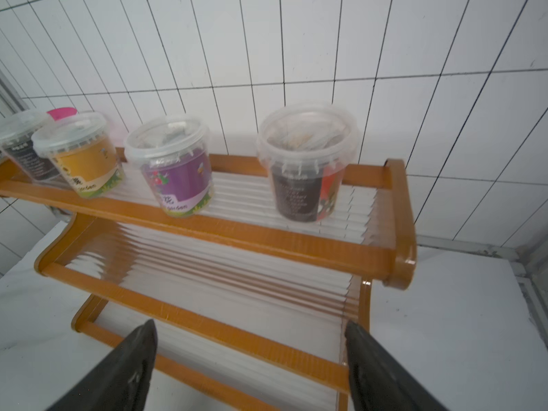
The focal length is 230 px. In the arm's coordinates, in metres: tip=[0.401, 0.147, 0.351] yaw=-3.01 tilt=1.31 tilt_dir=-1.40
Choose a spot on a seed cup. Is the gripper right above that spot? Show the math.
Seed cup: pixel (307, 166)
Spot straight below the gripper: below the image
Gap right in the image ≈ 0.037 m
Gap up in the image ≈ 0.084 m
Image right, in the arm's axes = (cos(yaw), sin(yaw)) = (cos(-3.01), sin(-3.01)) = (-0.991, -0.131)
Image up, in the arm's axes = (-sin(yaw), cos(yaw)) = (0.131, -0.991)
Move = gap right × image right + gap up × image up = 0.037 × (-0.991, -0.131) + 0.084 × (0.131, -0.991) = (-0.026, -0.088) m
Goal = tip + move = (0.401, 0.147) + (-0.026, -0.088) = (0.375, 0.059) m
Length of the move = √((-0.026)² + (-0.088)²) = 0.092 m
Lined up (within 0.02 m)? 0.092 ≥ 0.02, so no
